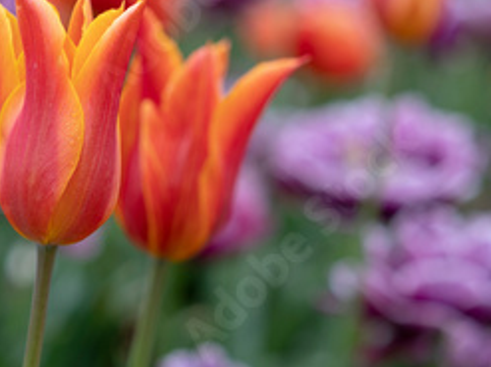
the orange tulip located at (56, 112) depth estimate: 50.2 centimeters.
